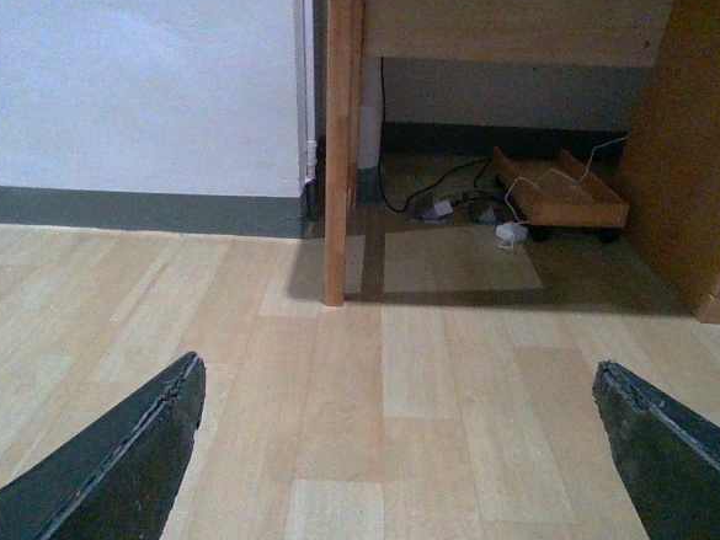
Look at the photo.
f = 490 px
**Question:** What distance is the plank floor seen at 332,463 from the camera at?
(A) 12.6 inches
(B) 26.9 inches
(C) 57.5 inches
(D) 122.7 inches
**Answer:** B

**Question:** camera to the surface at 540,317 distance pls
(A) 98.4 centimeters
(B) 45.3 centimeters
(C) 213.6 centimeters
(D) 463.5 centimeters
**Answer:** A

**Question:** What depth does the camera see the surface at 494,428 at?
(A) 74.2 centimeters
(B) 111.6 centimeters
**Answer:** A

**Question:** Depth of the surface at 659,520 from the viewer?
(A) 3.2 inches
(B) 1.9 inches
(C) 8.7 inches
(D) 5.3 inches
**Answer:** A

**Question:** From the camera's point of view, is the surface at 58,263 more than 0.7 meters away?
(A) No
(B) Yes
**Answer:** B

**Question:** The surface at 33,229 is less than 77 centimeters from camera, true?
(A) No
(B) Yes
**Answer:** A

